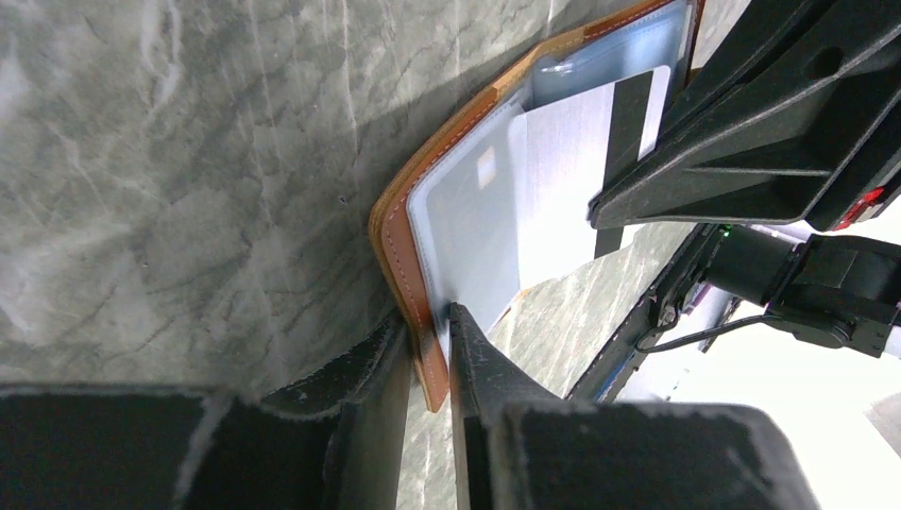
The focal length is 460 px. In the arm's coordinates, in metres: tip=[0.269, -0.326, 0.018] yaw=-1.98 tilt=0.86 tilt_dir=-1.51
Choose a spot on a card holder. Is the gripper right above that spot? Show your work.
Card holder: pixel (392, 238)
Going straight down, the gripper lands at: (430, 311)
Offset right in the picture ≈ -0.019 m
Offset up in the picture ≈ 0.036 m
Picture right, in the arm's axes = (cos(yaw), sin(yaw)) = (cos(-1.98), sin(-1.98)) = (-0.398, -0.917)
Picture up, in the arm's axes = (-sin(yaw), cos(yaw)) = (0.917, -0.398)
Move = offset right · picture right + offset up · picture up = -0.019 · (-0.398, -0.917) + 0.036 · (0.917, -0.398) = (0.041, 0.003) m
New position = tip + move = (0.269, -0.326) + (0.041, 0.003) = (0.310, -0.323) m
Distance to move = √(0.041² + 0.003²) = 0.041 m
Lined up (within 0.02 m)? 0.041 ≥ 0.02, so no
